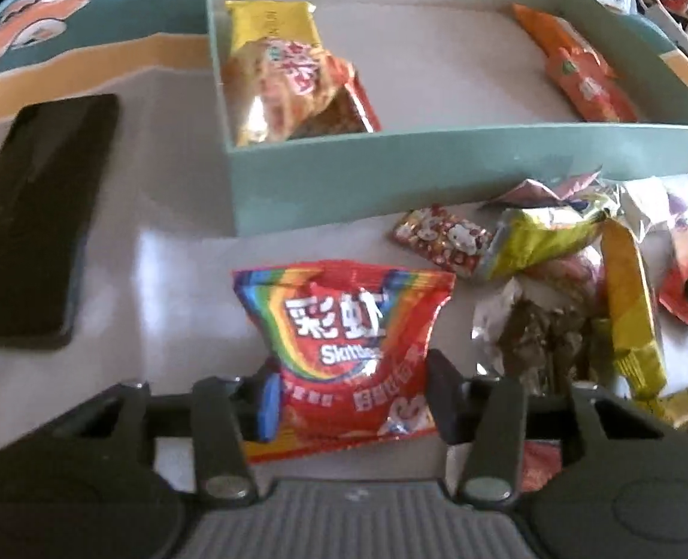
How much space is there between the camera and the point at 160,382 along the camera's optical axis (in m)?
0.171

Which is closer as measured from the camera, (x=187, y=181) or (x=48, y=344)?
(x=48, y=344)

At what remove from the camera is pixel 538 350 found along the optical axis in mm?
186

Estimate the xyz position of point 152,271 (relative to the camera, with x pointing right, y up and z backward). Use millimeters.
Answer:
(-88, 3, -194)

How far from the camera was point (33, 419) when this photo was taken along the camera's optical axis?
152 mm

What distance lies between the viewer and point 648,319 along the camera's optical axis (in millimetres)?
165

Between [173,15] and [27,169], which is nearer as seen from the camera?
[27,169]

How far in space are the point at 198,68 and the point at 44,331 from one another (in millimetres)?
199

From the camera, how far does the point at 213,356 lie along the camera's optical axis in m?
0.180

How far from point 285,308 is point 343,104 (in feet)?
0.354

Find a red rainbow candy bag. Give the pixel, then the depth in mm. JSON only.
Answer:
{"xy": [345, 340], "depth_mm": 145}

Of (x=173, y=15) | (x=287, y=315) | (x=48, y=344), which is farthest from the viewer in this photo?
(x=173, y=15)

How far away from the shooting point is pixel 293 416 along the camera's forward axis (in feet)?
0.447

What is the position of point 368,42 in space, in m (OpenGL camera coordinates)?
(0.018, 0.180, -0.307)

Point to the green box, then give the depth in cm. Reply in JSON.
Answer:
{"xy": [471, 172], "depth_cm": 21.5}

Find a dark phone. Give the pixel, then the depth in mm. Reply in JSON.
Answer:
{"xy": [31, 220], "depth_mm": 189}

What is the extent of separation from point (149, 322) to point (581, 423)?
16.9 centimetres

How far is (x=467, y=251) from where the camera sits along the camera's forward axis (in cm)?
21.2

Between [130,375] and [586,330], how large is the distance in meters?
0.207

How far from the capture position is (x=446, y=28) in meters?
0.339
